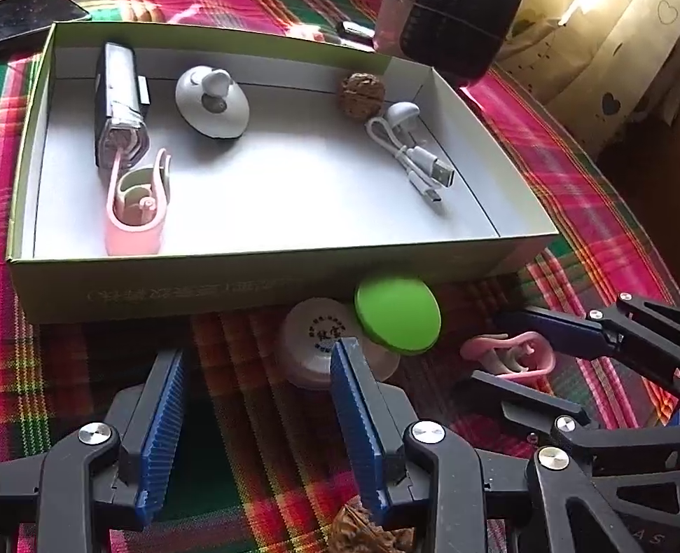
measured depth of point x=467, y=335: 191 mm.
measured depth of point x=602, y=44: 610 mm.
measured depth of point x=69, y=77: 172 mm.
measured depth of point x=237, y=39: 199 mm.
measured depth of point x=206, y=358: 135 mm.
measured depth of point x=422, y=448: 79 mm.
